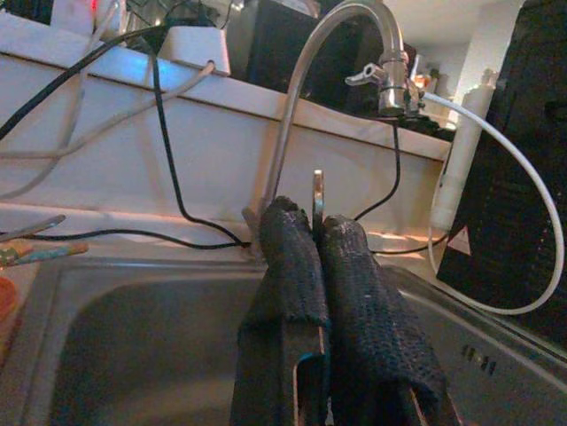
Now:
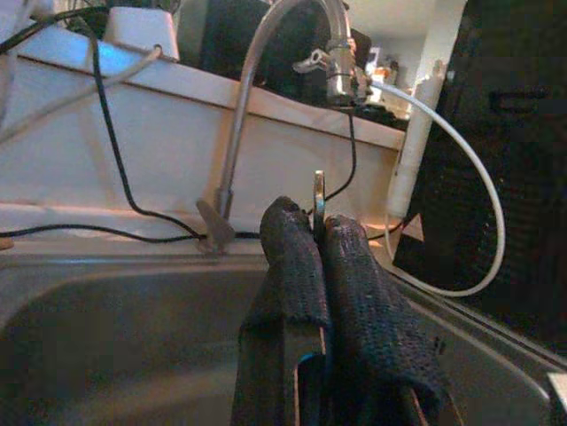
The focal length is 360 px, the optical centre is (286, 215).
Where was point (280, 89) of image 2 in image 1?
[325, 100]
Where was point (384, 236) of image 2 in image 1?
[427, 249]
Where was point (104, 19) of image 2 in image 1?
[161, 38]
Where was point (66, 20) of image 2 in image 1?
[128, 40]
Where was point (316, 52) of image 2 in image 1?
[369, 66]
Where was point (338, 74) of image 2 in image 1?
[391, 88]
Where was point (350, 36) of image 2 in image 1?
[403, 50]
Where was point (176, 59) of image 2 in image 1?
[228, 73]
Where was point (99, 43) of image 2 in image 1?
[158, 60]
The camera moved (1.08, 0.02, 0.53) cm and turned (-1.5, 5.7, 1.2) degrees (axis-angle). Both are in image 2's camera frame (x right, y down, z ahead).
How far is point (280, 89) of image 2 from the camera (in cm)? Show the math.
In image 1: (325, 100)
Lens distortion: small
With the camera's turn undone = (325, 100) rotated by (1.5, -5.7, -1.2) degrees = (287, 90)
Parallax in x = 287 − 280 = 7 px, too small to triangulate
Depth by eye ≈ 57.0 cm
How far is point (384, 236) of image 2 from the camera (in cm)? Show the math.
In image 1: (427, 249)
Lens distortion: small
With the camera's turn undone = (427, 249) rotated by (1.5, -5.7, -1.2) degrees = (387, 236)
Parallax in x = 387 − 384 = 3 px, too small to triangulate
Depth by eye ≈ 68.8 cm
